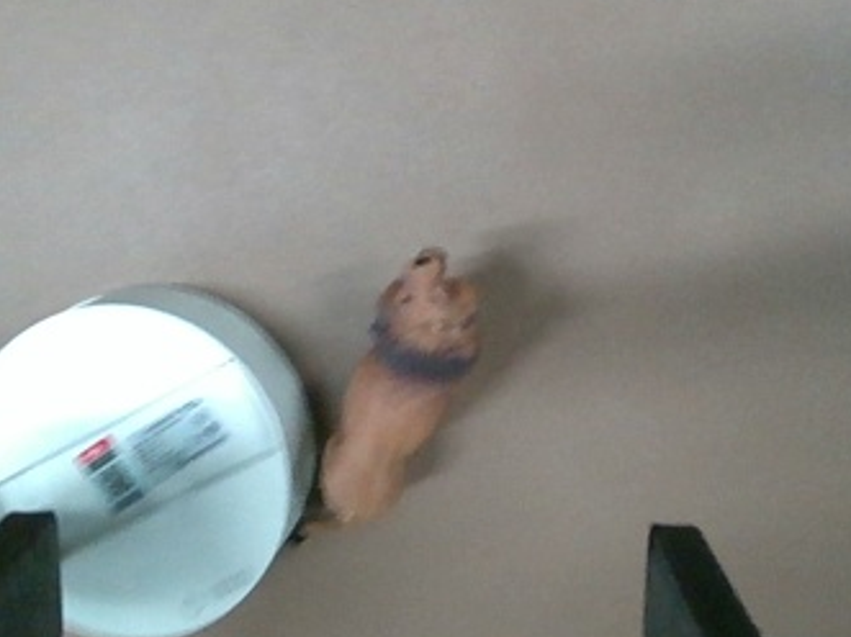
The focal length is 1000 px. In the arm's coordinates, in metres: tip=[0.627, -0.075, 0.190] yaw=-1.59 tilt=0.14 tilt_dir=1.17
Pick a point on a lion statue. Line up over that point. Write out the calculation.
Lion statue: pixel (402, 404)
Going straight down, the gripper lands at: (438, 403)
Error right in the image ≈ -0.011 m
Error up in the image ≈ -0.001 m
Image right, in the arm's axes = (cos(yaw), sin(yaw)) = (cos(-1.59), sin(-1.59)) = (-0.019, -1.000)
Image up, in the arm's axes = (-sin(yaw), cos(yaw)) = (1.000, -0.019)
Move = error right × image right + error up × image up = -0.011 × (-0.019, -1.000) + (-0.001) × (1.000, -0.019) = (-0.001, 0.011) m
Goal = tip + move = (0.627, -0.075) + (-0.001, 0.011) = (0.626, -0.064) m
Length of the move = √((-0.001)² + 0.011²) = 0.011 m
Lined up already (within 0.02 m)? 0.011 < 0.02, so yes
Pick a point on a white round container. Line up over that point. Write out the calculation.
White round container: pixel (129, 466)
Going straight down, the gripper lands at: (438, 403)
Error right in the image ≈ -0.109 m
Error up in the image ≈ -0.031 m
Image right, in the arm's axes = (cos(yaw), sin(yaw)) = (cos(-1.59), sin(-1.59)) = (-0.019, -1.000)
Image up, in the arm's axes = (-sin(yaw), cos(yaw)) = (1.000, -0.019)
Move = error right × image right + error up × image up = -0.109 × (-0.019, -1.000) + (-0.031) × (1.000, -0.019) = (-0.029, 0.110) m
Goal = tip + move = (0.627, -0.075) + (-0.029, 0.110) = (0.598, 0.035) m
Length of the move = √((-0.029)² + 0.110²) = 0.114 m
Lined up already (within 0.02 m)? 0.114 ≥ 0.02, so no
